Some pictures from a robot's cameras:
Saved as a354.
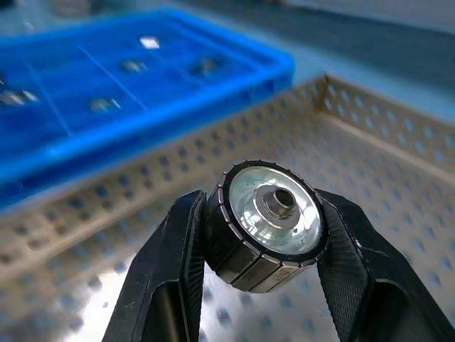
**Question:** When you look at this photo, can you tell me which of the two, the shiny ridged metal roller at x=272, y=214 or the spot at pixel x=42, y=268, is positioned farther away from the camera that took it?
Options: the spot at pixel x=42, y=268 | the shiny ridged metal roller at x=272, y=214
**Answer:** the spot at pixel x=42, y=268

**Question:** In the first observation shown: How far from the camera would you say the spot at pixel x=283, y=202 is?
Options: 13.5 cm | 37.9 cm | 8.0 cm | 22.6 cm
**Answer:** 8.0 cm

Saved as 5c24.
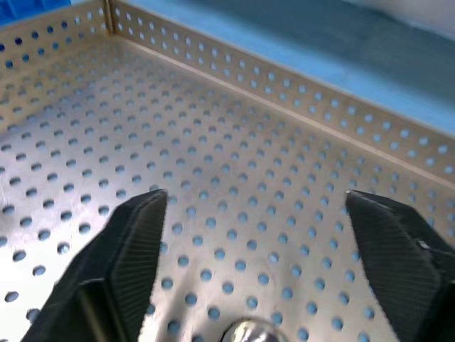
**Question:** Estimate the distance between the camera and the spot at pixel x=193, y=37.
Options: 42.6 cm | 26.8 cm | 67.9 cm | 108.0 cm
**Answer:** 26.8 cm

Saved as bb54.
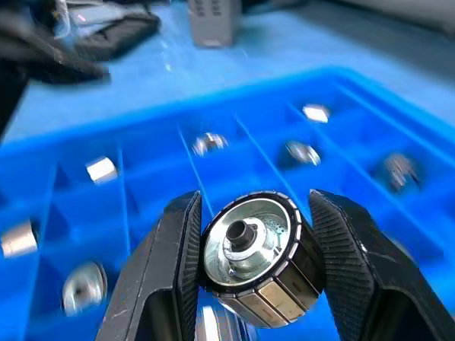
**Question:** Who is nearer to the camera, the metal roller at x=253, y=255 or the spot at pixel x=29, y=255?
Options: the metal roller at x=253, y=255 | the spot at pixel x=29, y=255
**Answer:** the metal roller at x=253, y=255

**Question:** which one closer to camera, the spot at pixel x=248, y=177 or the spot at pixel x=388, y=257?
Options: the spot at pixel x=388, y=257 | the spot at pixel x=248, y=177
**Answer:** the spot at pixel x=388, y=257

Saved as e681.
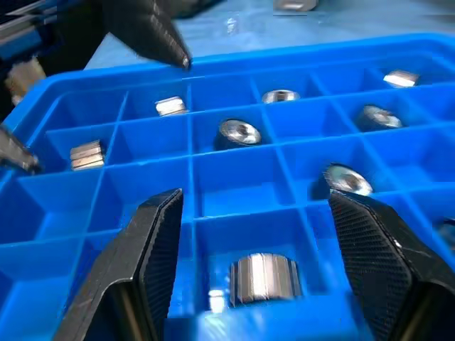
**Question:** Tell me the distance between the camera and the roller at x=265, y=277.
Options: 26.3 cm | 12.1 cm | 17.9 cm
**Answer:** 12.1 cm

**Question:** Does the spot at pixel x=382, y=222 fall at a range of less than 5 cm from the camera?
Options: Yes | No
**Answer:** No

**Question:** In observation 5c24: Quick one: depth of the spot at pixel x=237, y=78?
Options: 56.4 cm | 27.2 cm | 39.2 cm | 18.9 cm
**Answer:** 27.2 cm

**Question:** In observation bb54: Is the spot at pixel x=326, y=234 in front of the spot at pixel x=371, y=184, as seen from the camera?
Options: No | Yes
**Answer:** Yes

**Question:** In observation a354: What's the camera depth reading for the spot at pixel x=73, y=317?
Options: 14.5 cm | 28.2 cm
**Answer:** 14.5 cm

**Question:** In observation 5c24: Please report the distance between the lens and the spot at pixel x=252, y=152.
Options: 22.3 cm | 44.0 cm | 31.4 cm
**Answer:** 22.3 cm

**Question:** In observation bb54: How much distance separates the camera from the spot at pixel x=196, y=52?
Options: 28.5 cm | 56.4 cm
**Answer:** 56.4 cm

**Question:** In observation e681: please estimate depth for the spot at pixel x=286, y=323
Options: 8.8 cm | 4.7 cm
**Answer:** 8.8 cm

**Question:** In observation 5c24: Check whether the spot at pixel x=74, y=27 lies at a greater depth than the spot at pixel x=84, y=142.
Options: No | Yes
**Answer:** Yes

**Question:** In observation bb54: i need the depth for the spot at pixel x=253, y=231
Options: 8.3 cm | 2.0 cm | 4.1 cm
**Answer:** 8.3 cm

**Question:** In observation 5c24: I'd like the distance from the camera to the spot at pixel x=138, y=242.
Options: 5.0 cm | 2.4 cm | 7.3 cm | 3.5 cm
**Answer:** 7.3 cm

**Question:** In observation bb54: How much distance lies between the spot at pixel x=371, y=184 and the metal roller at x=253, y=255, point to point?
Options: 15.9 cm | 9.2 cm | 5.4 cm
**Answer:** 15.9 cm

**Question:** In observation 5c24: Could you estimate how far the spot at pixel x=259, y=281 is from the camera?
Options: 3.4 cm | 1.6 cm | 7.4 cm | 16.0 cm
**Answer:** 16.0 cm

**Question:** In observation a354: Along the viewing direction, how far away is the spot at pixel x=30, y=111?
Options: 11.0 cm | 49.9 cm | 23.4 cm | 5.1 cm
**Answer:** 23.4 cm

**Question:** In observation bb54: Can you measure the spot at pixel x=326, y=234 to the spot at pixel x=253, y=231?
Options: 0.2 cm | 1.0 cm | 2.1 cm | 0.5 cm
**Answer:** 2.1 cm

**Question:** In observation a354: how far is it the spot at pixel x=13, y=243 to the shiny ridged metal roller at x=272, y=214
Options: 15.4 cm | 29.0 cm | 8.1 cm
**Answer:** 15.4 cm

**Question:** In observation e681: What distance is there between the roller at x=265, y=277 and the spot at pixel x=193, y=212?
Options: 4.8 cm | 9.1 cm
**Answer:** 4.8 cm

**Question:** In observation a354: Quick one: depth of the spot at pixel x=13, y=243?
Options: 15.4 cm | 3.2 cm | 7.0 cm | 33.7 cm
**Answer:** 15.4 cm

